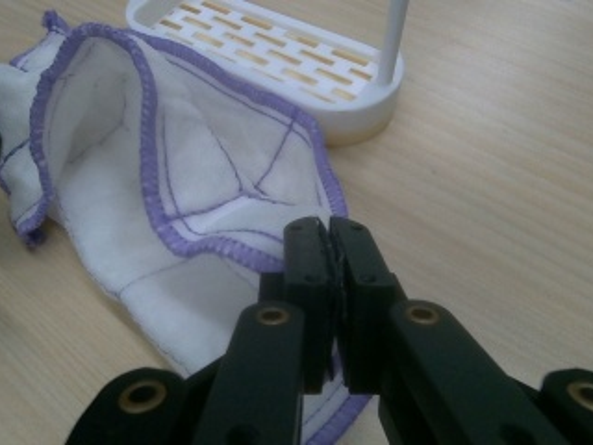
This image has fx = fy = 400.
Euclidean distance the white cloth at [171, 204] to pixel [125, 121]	4.5 centimetres
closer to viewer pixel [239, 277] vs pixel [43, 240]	Pixel [239, 277]
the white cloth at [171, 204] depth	15.6 centimetres
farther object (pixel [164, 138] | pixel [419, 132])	Pixel [419, 132]
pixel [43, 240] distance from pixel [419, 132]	19.3 centimetres
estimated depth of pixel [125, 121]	16.9 centimetres
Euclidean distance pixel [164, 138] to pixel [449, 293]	13.5 centimetres
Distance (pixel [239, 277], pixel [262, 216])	2.4 centimetres
